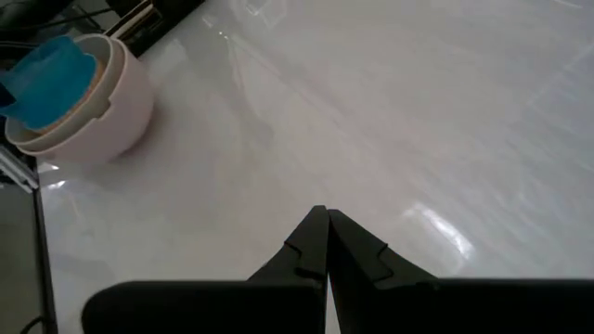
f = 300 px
**Side offset from my fingertips to the teal bowl at pixel 46,74? (in inches)**
12.1 inches left

**By how much should the gripper move forward to bring its tips level with the teal bowl at pixel 46,74? (in inches)**
10.7 inches

